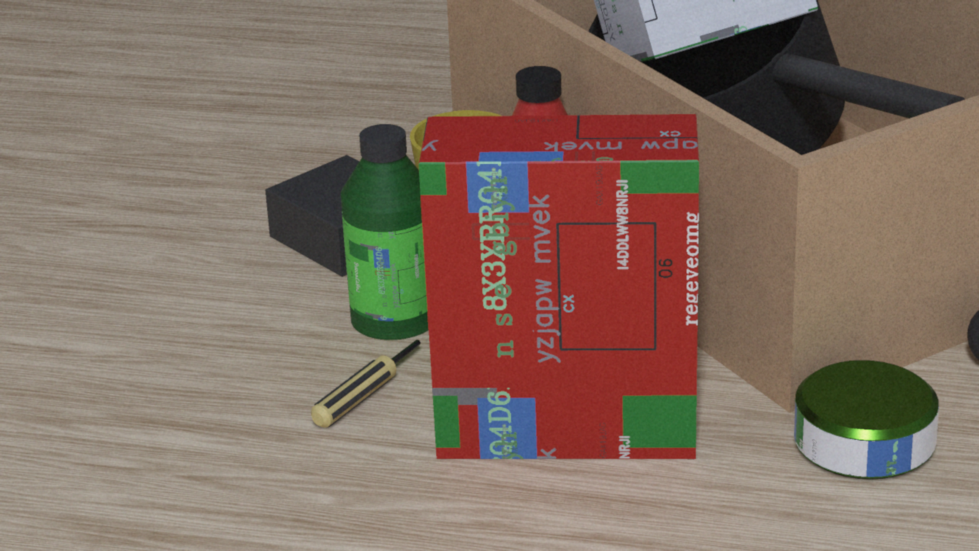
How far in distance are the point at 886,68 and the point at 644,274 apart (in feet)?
1.520

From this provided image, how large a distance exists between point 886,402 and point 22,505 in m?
0.517

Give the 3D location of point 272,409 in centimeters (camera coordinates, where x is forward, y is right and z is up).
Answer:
(140.9, -13.7, -8.4)

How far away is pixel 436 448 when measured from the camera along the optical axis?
1.349 meters

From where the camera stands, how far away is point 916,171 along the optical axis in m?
1.354

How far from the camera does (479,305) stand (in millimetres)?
1297

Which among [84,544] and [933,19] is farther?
[933,19]

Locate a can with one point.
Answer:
(866, 419)

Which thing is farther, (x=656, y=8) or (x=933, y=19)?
(x=933, y=19)

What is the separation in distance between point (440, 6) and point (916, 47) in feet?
1.603

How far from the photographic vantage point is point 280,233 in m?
1.590

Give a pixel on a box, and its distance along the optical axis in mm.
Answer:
(562, 285), 1287 mm

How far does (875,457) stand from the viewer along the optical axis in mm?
1306

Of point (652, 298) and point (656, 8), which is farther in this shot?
point (656, 8)

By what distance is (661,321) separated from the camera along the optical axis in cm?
129.5

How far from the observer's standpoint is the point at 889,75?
5.459 feet

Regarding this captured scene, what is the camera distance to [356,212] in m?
1.435

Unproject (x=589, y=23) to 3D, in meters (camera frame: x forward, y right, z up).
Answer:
(1.675, 0.075, 0.189)

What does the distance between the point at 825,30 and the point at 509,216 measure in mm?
408
